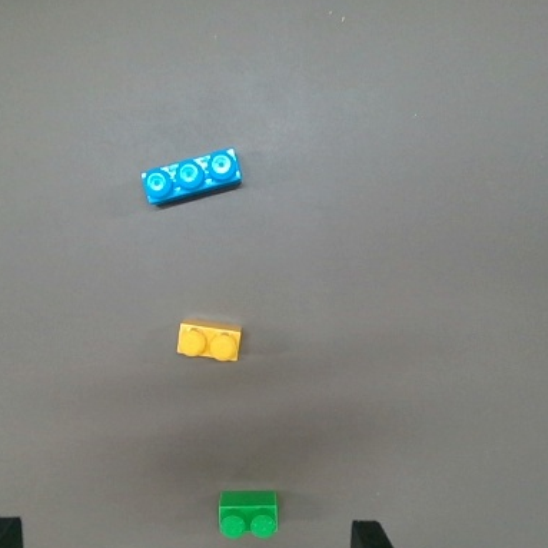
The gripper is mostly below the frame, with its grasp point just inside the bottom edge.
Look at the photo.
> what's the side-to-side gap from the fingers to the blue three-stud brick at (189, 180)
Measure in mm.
left 24 mm
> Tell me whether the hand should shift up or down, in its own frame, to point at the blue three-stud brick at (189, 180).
up
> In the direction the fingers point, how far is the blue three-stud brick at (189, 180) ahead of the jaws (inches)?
15.2 in
